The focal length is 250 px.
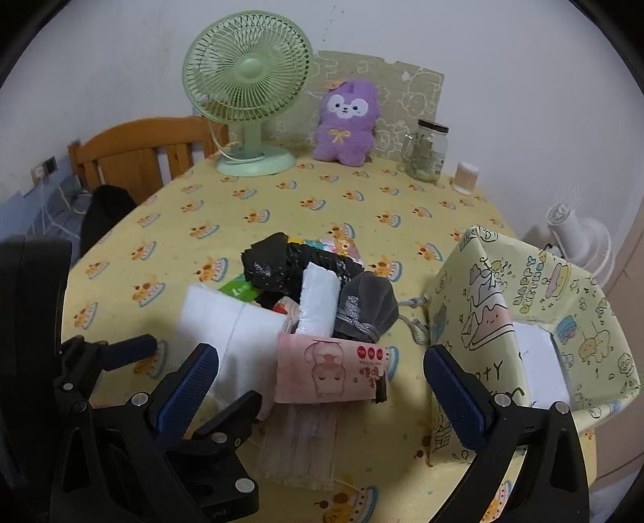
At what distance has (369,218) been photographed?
0.348 m

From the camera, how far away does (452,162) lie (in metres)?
0.552

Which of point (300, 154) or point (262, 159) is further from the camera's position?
point (300, 154)

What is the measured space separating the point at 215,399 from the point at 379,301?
13.9 cm

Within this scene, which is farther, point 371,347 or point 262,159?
point 262,159

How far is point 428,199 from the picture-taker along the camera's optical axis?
0.428 m

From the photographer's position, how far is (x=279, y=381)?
4.73 inches

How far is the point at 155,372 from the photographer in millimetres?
157

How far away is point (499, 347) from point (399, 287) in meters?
0.155

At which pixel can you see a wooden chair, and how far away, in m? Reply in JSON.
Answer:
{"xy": [141, 153], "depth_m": 0.634}

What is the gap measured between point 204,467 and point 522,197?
0.881 meters

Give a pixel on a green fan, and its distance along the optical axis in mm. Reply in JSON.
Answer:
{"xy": [250, 93], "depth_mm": 301}

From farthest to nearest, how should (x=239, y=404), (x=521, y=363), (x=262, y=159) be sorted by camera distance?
(x=262, y=159) → (x=239, y=404) → (x=521, y=363)

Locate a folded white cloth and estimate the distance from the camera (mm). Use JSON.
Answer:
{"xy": [230, 326], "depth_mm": 146}

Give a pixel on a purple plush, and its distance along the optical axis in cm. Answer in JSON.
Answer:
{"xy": [346, 121], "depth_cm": 45.8}

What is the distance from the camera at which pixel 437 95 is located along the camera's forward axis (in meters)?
0.441

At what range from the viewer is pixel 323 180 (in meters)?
0.440

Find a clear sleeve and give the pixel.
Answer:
(302, 447)

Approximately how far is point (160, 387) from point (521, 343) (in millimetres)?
291

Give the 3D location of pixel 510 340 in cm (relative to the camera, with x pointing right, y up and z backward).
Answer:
(9.2, -3.1, -9.0)

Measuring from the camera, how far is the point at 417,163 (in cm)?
48.7

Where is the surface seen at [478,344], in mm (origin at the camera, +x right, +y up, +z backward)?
(90, -39, -116)

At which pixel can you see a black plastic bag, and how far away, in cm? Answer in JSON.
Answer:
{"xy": [282, 266], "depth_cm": 18.1}
